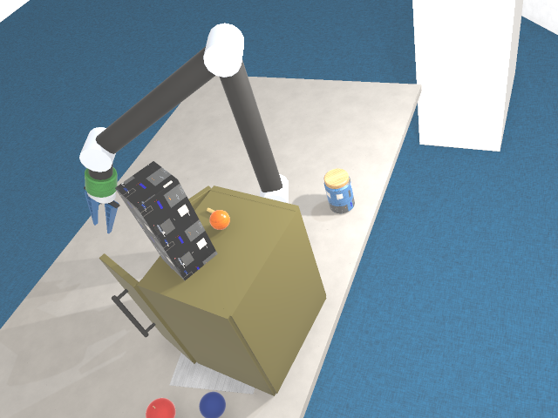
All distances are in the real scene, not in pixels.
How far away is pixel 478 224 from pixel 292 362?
146.1 centimetres

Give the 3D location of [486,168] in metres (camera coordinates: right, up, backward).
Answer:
(1.032, 0.202, -2.508)

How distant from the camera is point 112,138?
1.134 metres

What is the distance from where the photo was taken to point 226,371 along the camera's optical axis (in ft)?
3.793

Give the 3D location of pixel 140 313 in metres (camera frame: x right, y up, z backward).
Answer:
(-0.360, -0.272, -1.366)

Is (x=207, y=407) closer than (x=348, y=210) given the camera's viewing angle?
Yes

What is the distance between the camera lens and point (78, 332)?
1372mm

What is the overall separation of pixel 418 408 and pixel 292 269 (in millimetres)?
1079

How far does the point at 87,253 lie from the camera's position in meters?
1.564

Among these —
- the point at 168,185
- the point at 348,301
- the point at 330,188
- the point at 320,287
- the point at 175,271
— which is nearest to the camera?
the point at 168,185

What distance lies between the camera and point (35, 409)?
1.247m

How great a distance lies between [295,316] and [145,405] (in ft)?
1.327

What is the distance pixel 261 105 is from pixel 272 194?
0.744m

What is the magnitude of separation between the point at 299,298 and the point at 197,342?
23.4 cm

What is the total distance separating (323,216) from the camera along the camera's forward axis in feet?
4.726

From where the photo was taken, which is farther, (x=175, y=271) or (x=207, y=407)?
(x=207, y=407)

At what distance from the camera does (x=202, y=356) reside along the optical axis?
1.156 m

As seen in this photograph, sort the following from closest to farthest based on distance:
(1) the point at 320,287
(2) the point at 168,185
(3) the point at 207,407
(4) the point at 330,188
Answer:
1. (2) the point at 168,185
2. (3) the point at 207,407
3. (1) the point at 320,287
4. (4) the point at 330,188

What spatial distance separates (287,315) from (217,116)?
101.5 centimetres

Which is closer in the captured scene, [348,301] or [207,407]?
[207,407]

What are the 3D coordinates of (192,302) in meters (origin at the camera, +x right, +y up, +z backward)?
(-0.154, -0.168, -0.928)

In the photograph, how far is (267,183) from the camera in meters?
1.200

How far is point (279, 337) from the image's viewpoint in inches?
42.22
